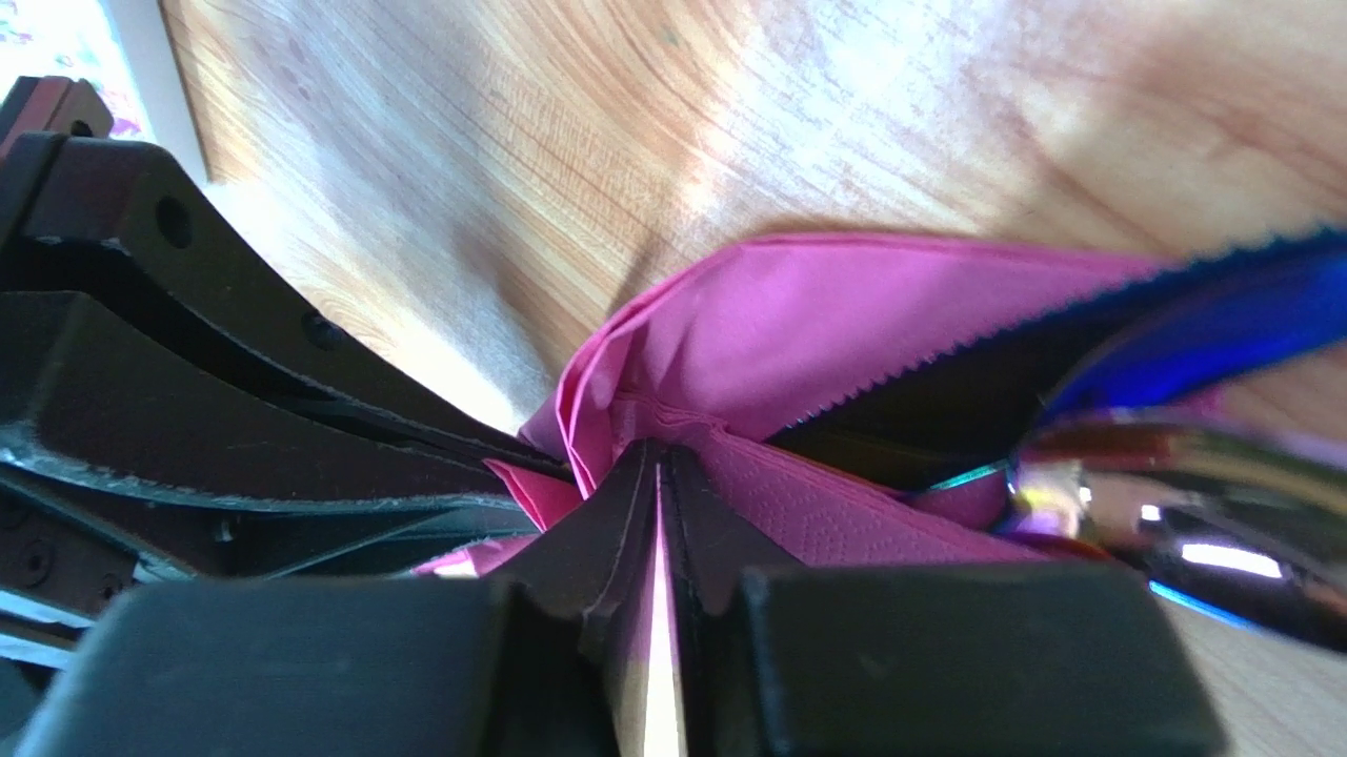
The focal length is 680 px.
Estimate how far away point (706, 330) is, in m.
0.119
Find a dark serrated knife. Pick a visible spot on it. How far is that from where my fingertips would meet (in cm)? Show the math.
Where the fingertips would meet: pixel (661, 454), depth ≈ 14.9 cm
Dark serrated knife: pixel (1124, 350), depth ≈ 7.7 cm
Forward = object depth - fingertip depth = 7.7 - 14.9 = -7.2 cm
Right of the fingertips ≈ 5.3 cm
Down from the fingertips ≈ -2.0 cm
Straight-line distance = √(forward² + right² + down²) = √((-7.2)² + 5.3² + (-2.0)²) = 9.2 cm
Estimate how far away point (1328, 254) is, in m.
0.063
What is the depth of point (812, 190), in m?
0.094
